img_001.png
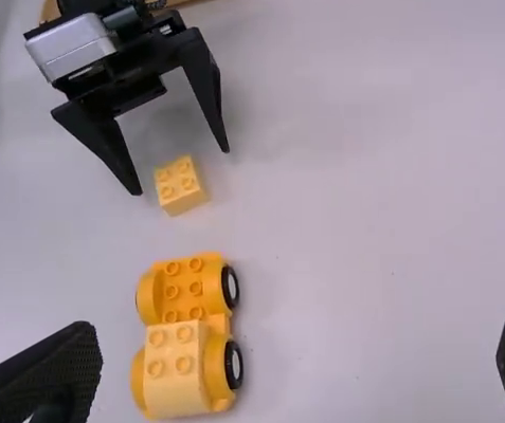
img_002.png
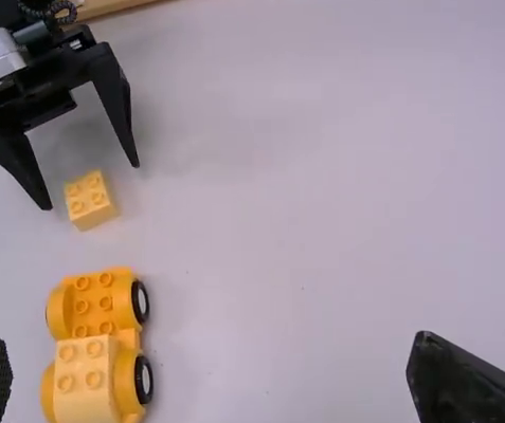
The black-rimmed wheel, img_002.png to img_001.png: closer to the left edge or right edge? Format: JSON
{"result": "right edge"}

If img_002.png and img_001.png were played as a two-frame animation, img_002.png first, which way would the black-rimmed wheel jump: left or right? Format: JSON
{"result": "right"}

